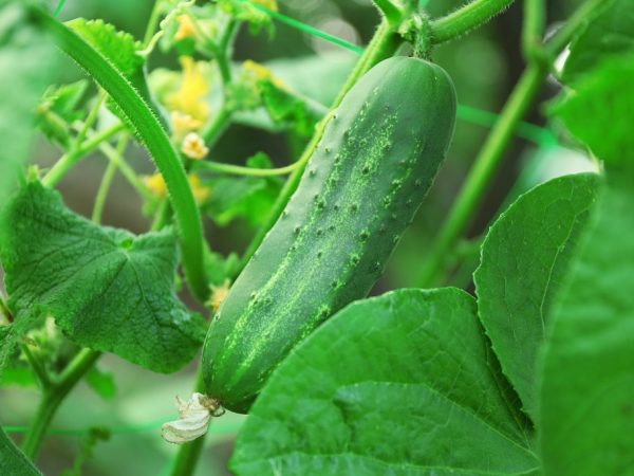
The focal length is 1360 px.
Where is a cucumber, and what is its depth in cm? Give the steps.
Pixel: (333, 224)
Edge pixels: (219, 399), (437, 69)
Size in pixels = √((437 - 219)² + (399 - 69)²) = 396 px
Real size ≈ 12.2 cm
Distance from the camera = focal length · real size / size in pixels = 1360 · 12.2 / 396 = 41.9 cm
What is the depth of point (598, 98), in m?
0.33
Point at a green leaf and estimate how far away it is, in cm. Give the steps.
Pixel: (529, 271)
Edge pixels: (504, 372), (559, 178)
Size in pixels = √((559 - 504)² + (372 - 178)²) = 202 px
Real size ≈ 6.2 cm
Distance from the camera = focal length · real size / size in pixels = 1360 · 6.2 / 202 = 41.7 cm
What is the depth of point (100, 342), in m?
0.44
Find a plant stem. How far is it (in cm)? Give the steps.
Pixel: (149, 141)
Edge pixels: (37, 7), (208, 293)
Size in pixels = √((208 - 37)² + (293 - 7)²) = 333 px
Real size ≈ 10.7 cm
Distance from the camera = focal length · real size / size in pixels = 1360 · 10.7 / 333 = 43.7 cm
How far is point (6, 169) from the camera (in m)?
0.33
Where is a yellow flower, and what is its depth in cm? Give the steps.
Pixel: (191, 92)
Edge pixels: (190, 57), (193, 119)
Size in pixels = √((193 - 190)² + (119 - 57)²) = 62 px
Real size ≈ 2.6 cm
Distance from the camera = focal length · real size / size in pixels = 1360 · 2.6 / 62 = 57.0 cm
